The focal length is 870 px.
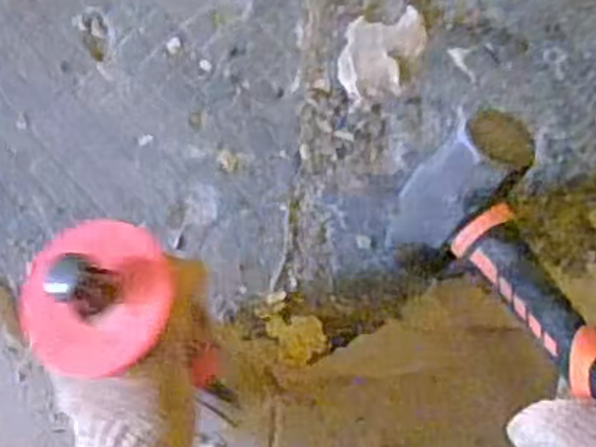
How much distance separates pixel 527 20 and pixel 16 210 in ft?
1.072

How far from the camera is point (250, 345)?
531 mm

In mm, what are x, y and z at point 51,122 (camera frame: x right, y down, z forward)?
(-156, -63, 535)

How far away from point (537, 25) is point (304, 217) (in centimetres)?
17.0

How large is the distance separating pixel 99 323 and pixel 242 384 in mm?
143

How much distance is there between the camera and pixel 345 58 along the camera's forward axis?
0.519m

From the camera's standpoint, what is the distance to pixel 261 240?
53.0 centimetres

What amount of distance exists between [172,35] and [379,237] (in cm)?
17.4

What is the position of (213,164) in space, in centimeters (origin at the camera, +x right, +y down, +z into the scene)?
(-5.3, -3.6, 52.9)

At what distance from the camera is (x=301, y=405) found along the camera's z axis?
1.738 ft

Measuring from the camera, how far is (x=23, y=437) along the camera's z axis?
540mm

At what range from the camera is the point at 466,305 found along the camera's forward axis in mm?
520

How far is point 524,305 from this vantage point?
0.441 m

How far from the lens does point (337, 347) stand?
53.0 centimetres

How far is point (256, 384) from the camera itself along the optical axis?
1.743 ft

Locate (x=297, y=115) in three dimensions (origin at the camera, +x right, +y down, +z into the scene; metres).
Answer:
(-0.002, -0.064, 0.523)
